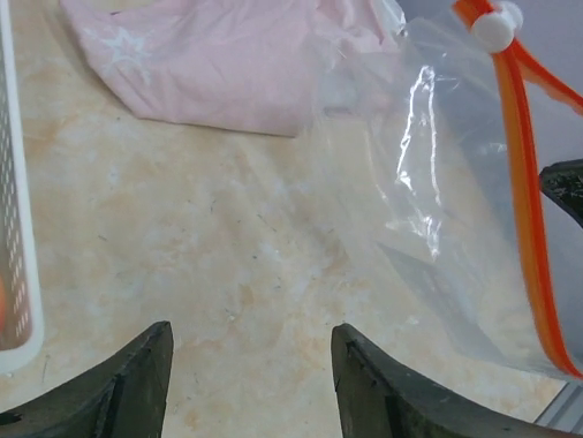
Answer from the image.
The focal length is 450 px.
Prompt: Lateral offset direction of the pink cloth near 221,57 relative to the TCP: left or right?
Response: Left.

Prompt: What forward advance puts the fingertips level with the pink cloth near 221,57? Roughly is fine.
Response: Roughly 311 millimetres.

